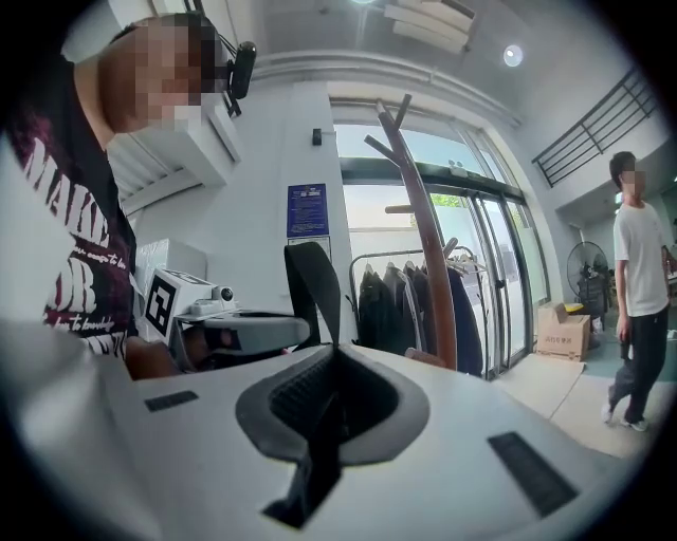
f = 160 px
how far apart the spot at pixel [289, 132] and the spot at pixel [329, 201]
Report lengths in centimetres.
My estimate is 99 centimetres.
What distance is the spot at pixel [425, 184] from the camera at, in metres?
I'd say 1.63 metres.
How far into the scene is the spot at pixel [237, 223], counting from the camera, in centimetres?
It's about 111 centimetres away.
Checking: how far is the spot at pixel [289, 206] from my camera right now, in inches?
The camera is 44 inches from the spot at pixel [289, 206].
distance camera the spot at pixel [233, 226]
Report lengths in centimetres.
Looks like 110 centimetres.
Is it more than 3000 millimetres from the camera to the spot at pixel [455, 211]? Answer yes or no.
No.
